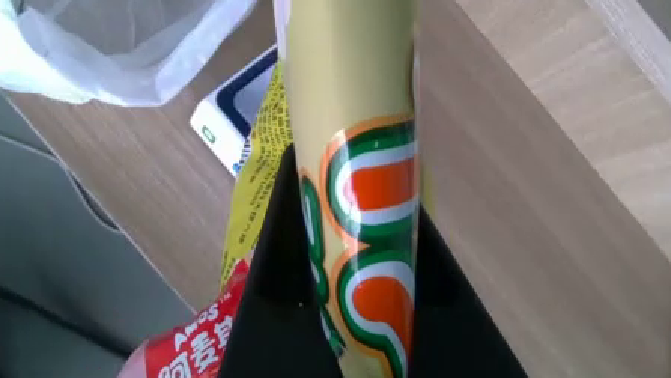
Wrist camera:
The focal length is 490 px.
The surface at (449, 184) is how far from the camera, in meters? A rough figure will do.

Close to 0.53 m.

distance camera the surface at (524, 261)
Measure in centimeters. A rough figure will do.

The surface at (524, 261) sits about 55 cm away.

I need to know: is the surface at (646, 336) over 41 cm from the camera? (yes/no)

Yes

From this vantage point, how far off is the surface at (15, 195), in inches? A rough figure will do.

Somewhere near 36 in.

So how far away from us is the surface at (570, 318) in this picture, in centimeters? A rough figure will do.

I'd say 56 cm.

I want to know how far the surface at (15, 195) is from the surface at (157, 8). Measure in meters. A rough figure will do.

They're about 0.65 m apart.

